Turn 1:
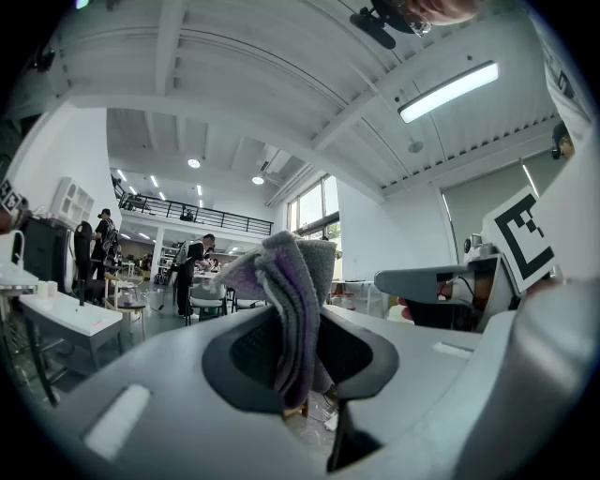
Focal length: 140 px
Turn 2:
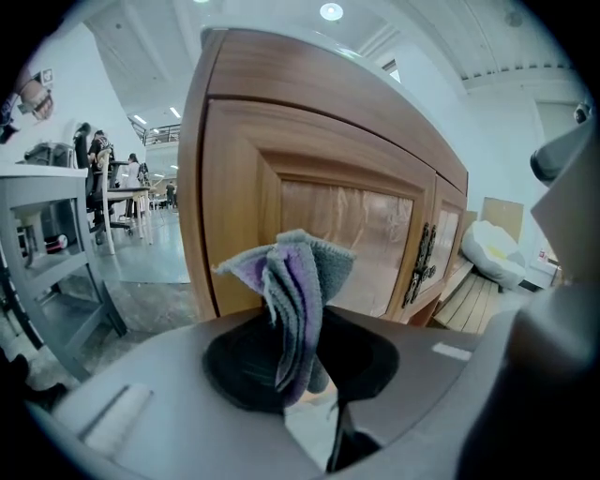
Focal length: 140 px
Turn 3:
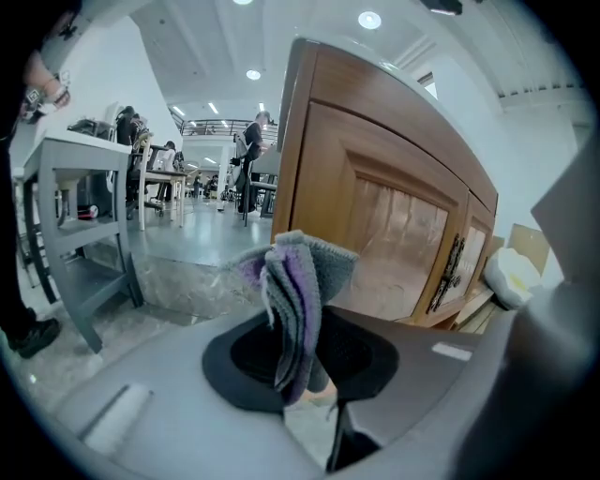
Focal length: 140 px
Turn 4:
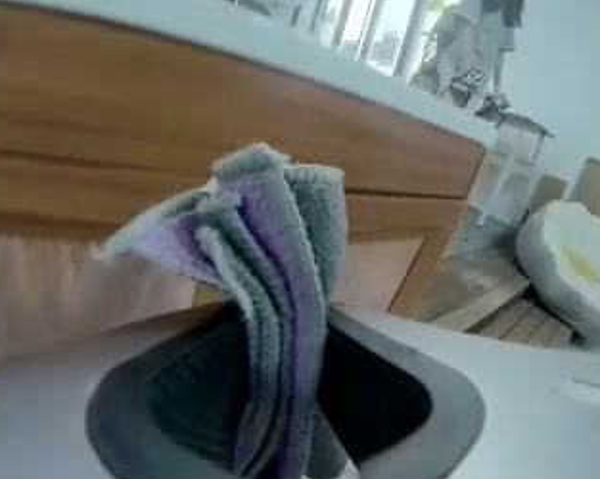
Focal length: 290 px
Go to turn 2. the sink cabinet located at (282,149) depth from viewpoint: 0.08 metres.
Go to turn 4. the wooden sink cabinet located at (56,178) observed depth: 0.13 metres.
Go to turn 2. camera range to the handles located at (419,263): 0.18 metres.
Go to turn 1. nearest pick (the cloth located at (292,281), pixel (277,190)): The cloth located at (292,281).
